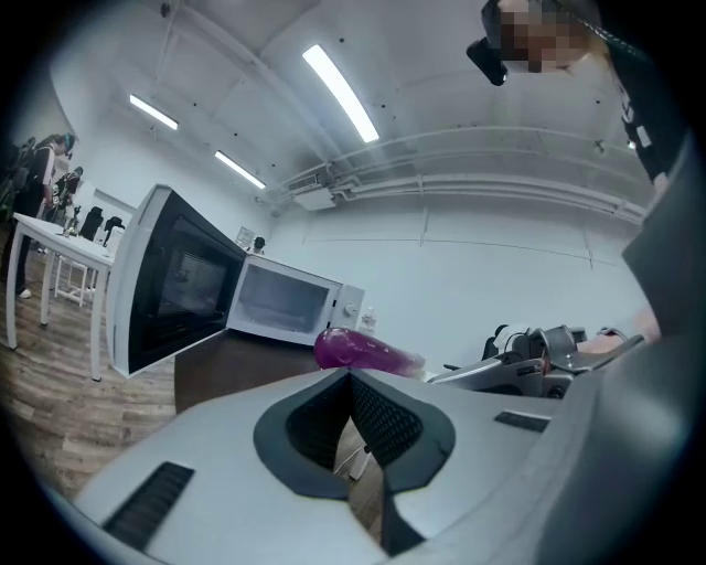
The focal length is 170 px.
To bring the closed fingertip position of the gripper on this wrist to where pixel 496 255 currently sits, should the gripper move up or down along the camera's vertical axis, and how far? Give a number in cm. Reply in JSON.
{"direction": "up", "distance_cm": 39.6}

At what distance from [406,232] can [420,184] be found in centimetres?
73.7

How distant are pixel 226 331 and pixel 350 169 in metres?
3.252

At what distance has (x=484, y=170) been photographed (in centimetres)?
181.6

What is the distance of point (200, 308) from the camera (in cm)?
28.4

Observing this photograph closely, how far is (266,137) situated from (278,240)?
2.564 metres

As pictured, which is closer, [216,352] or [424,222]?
[216,352]

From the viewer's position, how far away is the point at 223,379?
8.55 inches

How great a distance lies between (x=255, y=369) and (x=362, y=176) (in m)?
3.306

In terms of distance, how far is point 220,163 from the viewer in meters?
2.664

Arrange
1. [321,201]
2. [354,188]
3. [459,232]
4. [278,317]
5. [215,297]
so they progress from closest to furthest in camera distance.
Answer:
[215,297], [278,317], [459,232], [354,188], [321,201]

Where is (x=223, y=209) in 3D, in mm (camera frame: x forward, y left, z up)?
(3225, 3137, 1772)

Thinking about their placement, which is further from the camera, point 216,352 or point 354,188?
point 354,188

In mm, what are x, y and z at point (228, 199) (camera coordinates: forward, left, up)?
(3283, 3063, 2052)

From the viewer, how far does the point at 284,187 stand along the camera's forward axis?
10.722 feet

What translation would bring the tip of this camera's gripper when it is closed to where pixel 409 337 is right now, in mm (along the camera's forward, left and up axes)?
(1894, -714, -649)

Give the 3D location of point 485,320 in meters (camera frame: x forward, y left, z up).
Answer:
(1.607, -1.540, -0.446)

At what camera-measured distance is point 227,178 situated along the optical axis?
312.2 cm

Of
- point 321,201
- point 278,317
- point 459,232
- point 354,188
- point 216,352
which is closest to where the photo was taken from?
point 216,352

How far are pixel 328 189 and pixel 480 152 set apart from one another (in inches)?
99.50

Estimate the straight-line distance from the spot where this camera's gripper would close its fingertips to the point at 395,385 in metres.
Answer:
0.035

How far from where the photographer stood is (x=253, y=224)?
3987 mm

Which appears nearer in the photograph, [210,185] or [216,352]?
[216,352]

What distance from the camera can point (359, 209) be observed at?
10.233 ft

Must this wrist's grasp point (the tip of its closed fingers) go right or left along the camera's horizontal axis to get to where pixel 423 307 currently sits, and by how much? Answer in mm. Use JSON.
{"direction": "right", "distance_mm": 890}

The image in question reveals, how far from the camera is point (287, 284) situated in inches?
20.61

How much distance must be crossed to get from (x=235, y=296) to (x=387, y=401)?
1.711 feet
